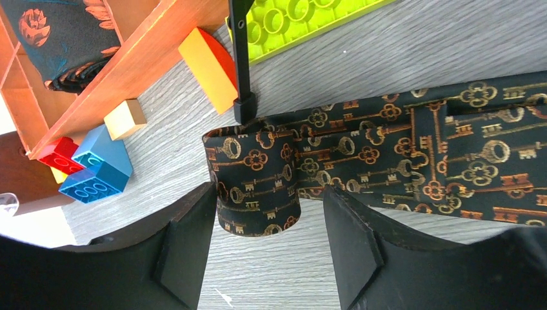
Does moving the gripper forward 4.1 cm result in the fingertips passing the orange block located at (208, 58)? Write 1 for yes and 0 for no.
0
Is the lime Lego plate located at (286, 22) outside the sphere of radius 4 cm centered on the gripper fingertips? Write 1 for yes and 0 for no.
1
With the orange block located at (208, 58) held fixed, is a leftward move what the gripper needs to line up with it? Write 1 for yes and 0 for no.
1
